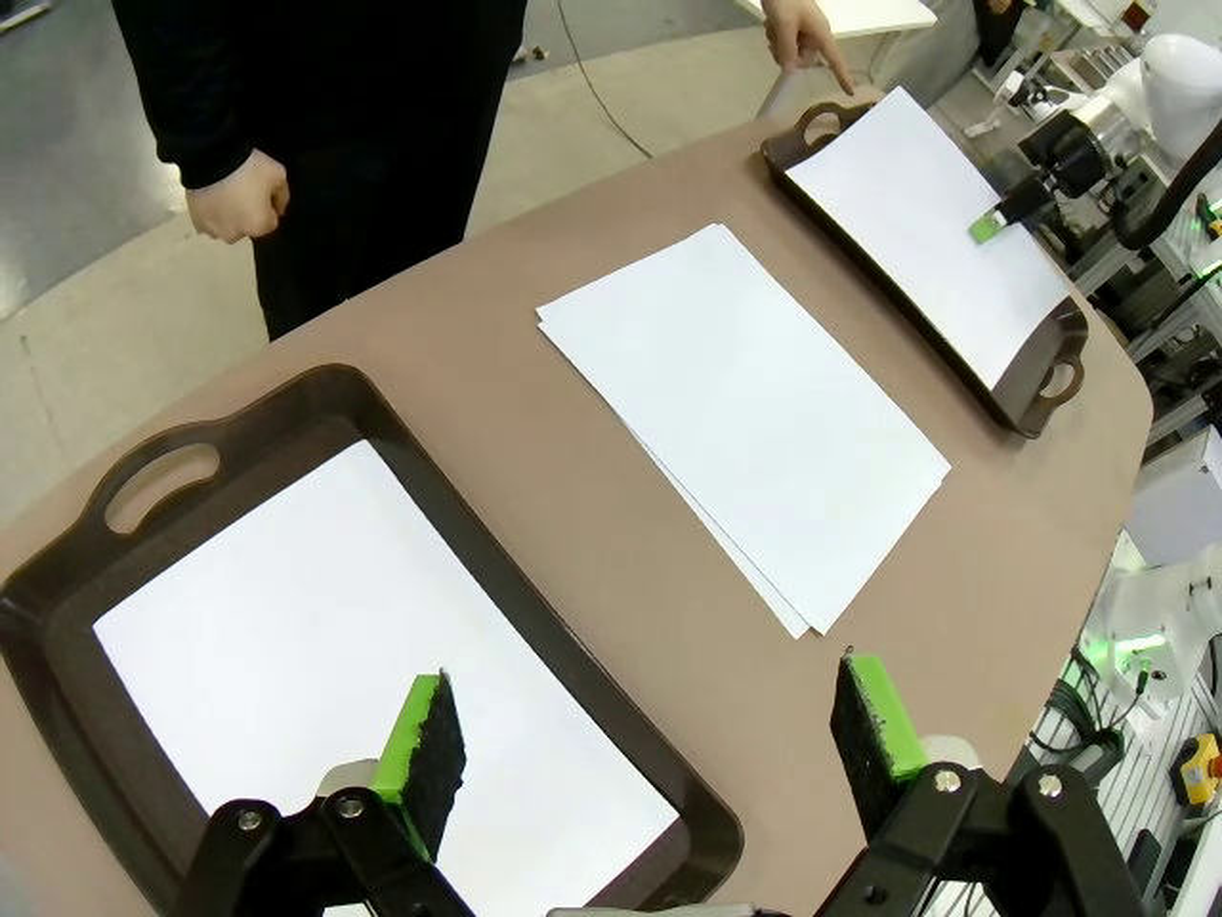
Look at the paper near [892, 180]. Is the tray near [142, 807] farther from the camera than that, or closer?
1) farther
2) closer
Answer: 2
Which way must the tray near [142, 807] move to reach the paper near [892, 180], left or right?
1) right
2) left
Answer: 1
